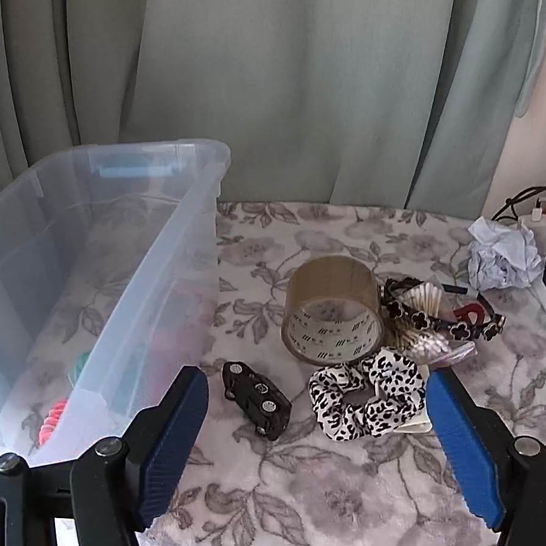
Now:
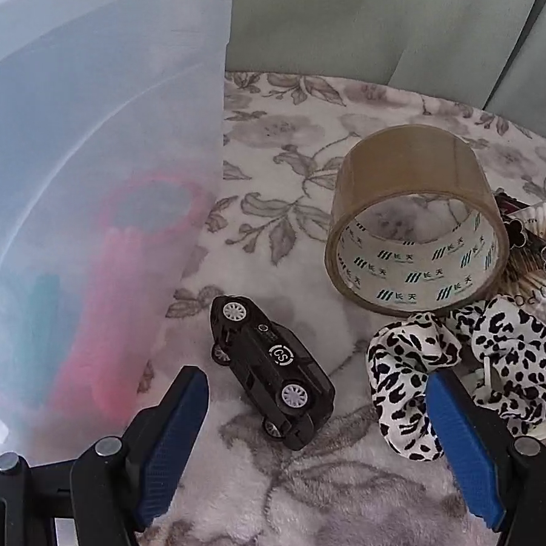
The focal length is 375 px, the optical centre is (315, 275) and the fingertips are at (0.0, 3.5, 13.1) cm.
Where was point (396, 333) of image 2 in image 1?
[322, 373]
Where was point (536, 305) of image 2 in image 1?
[411, 350]
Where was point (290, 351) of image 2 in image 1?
[266, 386]
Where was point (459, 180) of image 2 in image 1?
[347, 290]
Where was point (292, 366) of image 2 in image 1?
[267, 393]
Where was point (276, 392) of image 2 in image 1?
[259, 406]
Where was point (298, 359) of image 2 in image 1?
[270, 390]
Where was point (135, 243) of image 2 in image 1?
[171, 335]
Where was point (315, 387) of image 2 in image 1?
[280, 402]
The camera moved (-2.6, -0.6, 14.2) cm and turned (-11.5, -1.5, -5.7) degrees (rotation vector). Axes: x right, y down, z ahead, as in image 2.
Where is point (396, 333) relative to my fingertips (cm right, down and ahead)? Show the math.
Same point in image 1: (322, 373)
Lens distortion: small
Corrected for the turn = (322, 373) rotated by (11.5, 1.5, 5.7) degrees = (326, 296)
Parallax in x = 326 - 396 = -70 px
Pixels from centre = 326 - 315 = 11 px
Depth = (focal length * move right - pixels from centre * move ahead) / parallax = (375 * (-2.6) - 11 * 14.2) / (-70) = (-975 - 156.2) / (-70) = -1131.2 / (-70) = 16.2 cm
Right of the camera = (x - centre x) * depth / focal length = (396 - 315) * 16.2 / 375 = 3.5 cm
Down from the camera = (y - centre y) * depth / focal length = (333 - 275) * 16.2 / 375 = 2.5 cm
Offset = (right, down, depth) - fingertips = (3.5, 2.5, 16.2) - (0.0, 3.5, 13.1) = (3.5, -1.0, 3.1) cm
Is that point where the fingertips would close? no
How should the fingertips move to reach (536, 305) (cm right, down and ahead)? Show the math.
Same point in image 1: (411, 350)
Lens distortion: too large to triangulate
Depth by eye ~ 16.1 cm
Right of the camera ~ 10.9 cm
Down from the camera ~ 1.5 cm
Offset = (right, down, depth) - fingertips = (10.9, 1.5, 16.1) - (0.0, 3.5, 13.1) = (10.9, -2.0, 3.0) cm
Is that point where the fingertips would close? no
